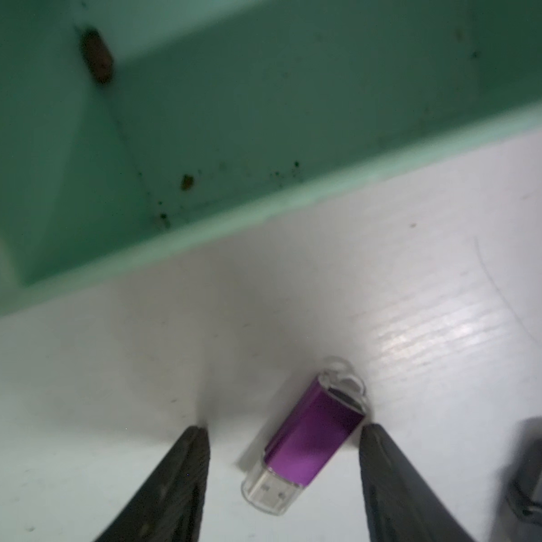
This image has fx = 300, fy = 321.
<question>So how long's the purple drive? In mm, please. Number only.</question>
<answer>51</answer>
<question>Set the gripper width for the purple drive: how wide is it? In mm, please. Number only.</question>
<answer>16</answer>
